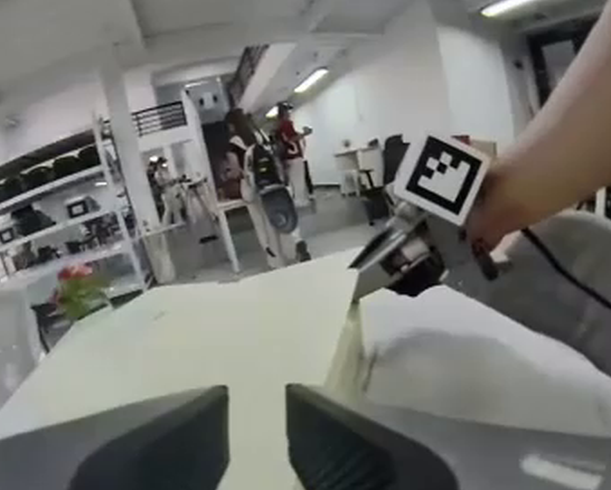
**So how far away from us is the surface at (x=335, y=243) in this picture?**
10.8 ft

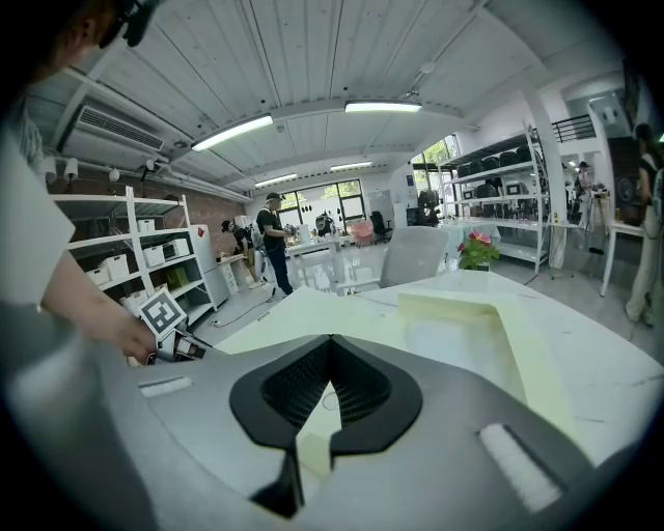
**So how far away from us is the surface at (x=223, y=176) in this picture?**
11.4 ft

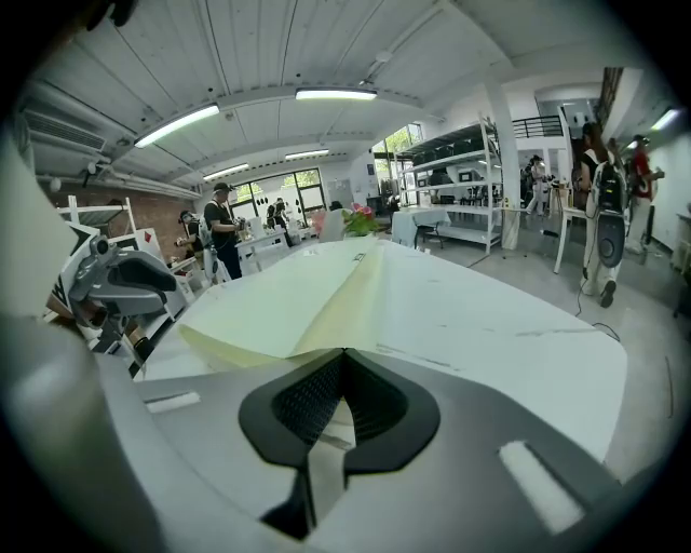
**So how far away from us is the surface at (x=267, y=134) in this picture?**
9.0 ft

